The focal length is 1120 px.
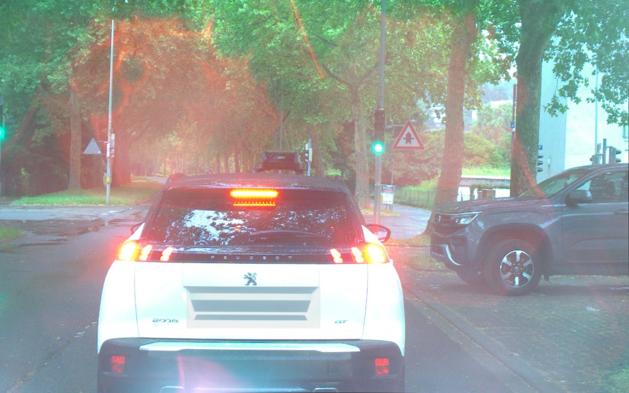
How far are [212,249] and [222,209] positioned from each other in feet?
0.72

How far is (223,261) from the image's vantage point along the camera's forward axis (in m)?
5.97

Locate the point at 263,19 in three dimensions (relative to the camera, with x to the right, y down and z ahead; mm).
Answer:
(-1982, -7041, 45989)

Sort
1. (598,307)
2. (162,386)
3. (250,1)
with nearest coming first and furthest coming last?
(162,386) < (598,307) < (250,1)

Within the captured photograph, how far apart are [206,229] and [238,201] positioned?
0.27 meters

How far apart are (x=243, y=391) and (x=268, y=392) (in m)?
0.13

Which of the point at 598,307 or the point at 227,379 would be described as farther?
the point at 598,307

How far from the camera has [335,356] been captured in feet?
19.8

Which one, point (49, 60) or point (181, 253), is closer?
point (181, 253)

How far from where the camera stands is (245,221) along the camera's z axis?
599 cm

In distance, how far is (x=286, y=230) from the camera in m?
6.00

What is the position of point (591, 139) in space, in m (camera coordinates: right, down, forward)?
(13.10, -2.47, 52.78)

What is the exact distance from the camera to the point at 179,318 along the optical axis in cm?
597

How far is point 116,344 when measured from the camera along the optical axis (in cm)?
606

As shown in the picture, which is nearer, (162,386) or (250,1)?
(162,386)

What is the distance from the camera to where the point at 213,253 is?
237 inches

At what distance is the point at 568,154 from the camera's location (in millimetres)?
53635

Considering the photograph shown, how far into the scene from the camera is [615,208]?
15019 mm

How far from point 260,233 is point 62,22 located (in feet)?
206

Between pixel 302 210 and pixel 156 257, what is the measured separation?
0.82 m

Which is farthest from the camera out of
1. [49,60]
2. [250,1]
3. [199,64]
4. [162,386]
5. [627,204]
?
[199,64]

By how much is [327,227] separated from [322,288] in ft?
1.08

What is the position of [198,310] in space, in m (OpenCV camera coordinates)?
(-0.60, 0.62, 5.97)
